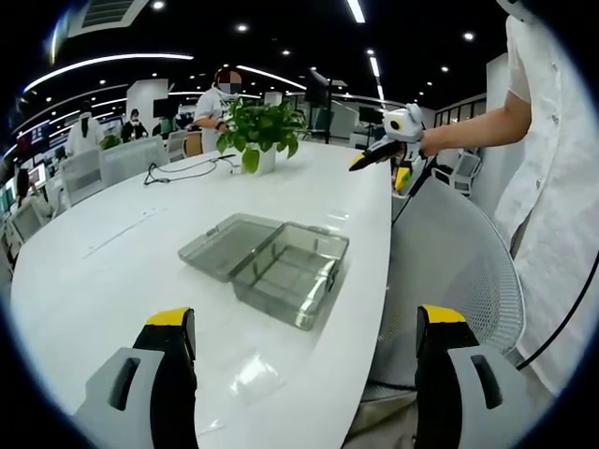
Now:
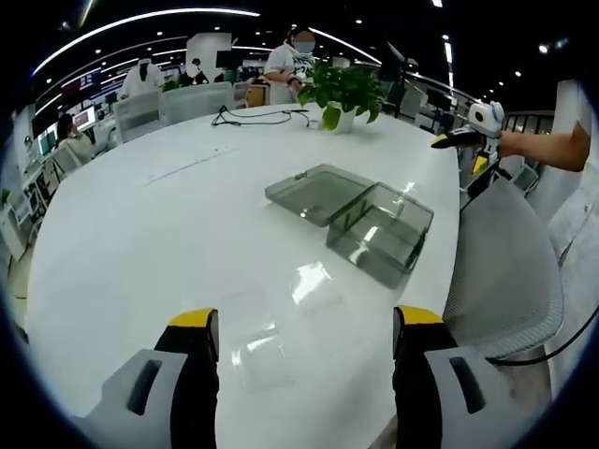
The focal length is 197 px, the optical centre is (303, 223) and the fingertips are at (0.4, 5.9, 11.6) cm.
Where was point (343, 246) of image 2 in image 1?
[254, 296]
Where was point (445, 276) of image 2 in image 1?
[376, 301]
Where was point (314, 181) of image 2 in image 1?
[228, 234]
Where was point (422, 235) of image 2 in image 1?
[335, 267]
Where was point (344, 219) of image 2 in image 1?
[252, 269]
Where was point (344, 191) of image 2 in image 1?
[255, 238]
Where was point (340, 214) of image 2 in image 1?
[244, 266]
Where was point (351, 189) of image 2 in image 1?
[261, 235]
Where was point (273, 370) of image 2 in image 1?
[202, 420]
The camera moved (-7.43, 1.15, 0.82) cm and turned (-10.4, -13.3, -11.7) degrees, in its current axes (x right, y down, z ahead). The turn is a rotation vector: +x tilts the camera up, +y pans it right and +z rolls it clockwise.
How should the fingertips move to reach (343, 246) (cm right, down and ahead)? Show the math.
In image 1: (254, 296)
Lens distortion: too large to triangulate
Depth by eye ≈ 23.7 cm
Right of the camera = (x - centre x) · depth / focal length = (343 - 303) · 23.7 / 197 = 4.8 cm
Down from the camera = (y - centre y) · depth / focal length = (246 - 223) · 23.7 / 197 = 2.8 cm
Offset = (right, down, depth) - fingertips = (4.8, 2.8, 23.7) - (0.4, 5.9, 11.6) = (4.4, -3.1, 12.1) cm
Would closing now pinch that exact spot? no
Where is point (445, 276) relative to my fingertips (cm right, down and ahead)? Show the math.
In image 1: (376, 301)
Lens distortion: too large to triangulate
Depth by eye ≈ 23.3 cm
Right of the camera ≈ 21.2 cm
Down from the camera ≈ 8.0 cm
Offset = (right, down, depth) - fingertips = (21.2, 8.0, 23.3) - (0.4, 5.9, 11.6) = (20.8, 2.1, 11.7) cm
Would closing now pinch that exact spot? no
